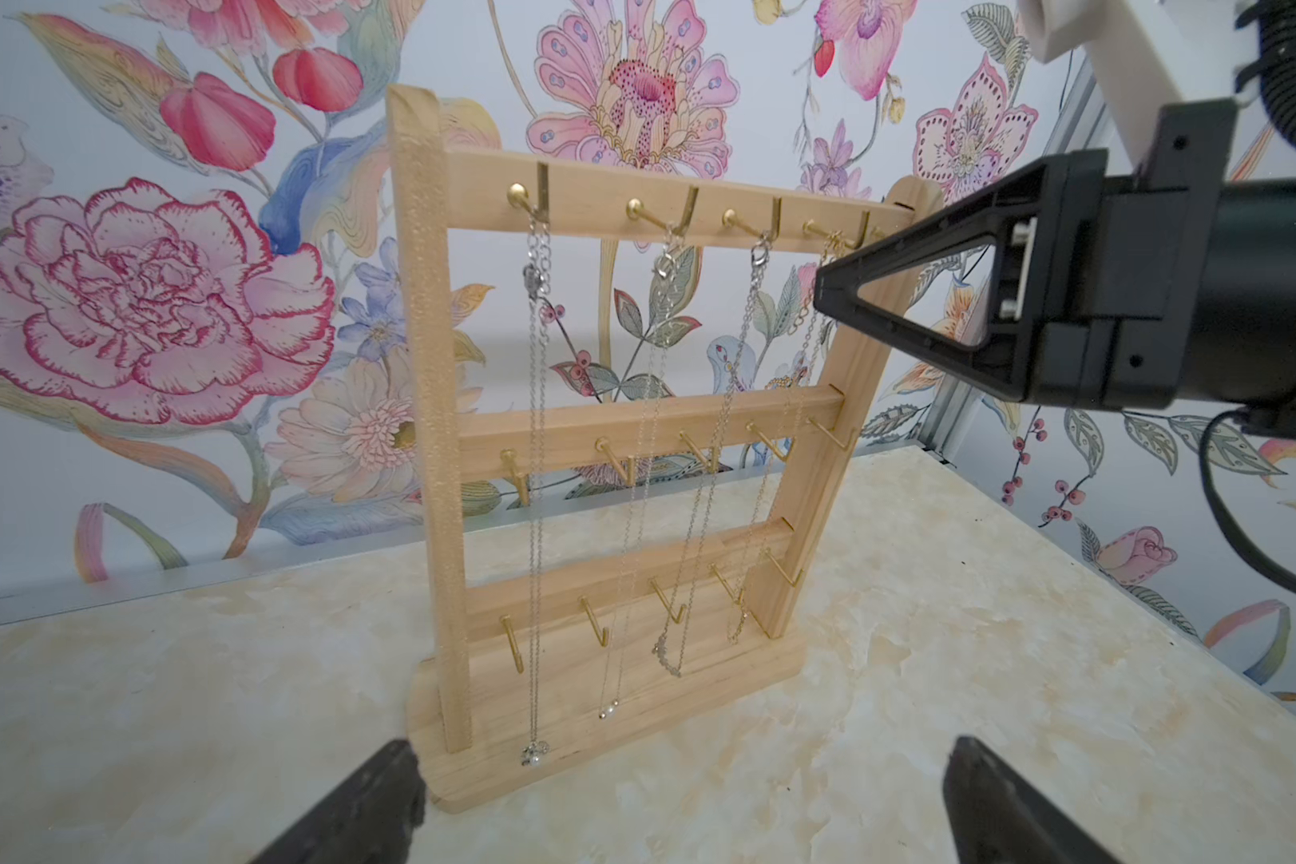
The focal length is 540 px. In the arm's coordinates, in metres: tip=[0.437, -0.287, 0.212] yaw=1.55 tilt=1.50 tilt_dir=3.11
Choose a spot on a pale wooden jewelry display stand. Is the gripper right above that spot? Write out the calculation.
Pale wooden jewelry display stand: pixel (466, 710)
Spot straight below the gripper: below the picture
Offset right in the picture ≈ -0.081 m
Offset up in the picture ≈ 0.111 m
Picture right, in the arm's axes = (cos(yaw), sin(yaw)) = (cos(1.55), sin(1.55)) = (0.021, 1.000)
Picture up, in the arm's axes = (-sin(yaw), cos(yaw)) = (-1.000, 0.021)
Move = offset right × picture right + offset up × picture up = -0.081 × (0.021, 1.000) + 0.111 × (-1.000, 0.021) = (-0.113, -0.079) m
Goal = tip + move = (0.437, -0.287) + (-0.113, -0.079) = (0.324, -0.366) m
Distance to move = √((-0.113)² + (-0.079)²) = 0.138 m
Lined up (within 0.02 m)? 0.138 ≥ 0.02, so no
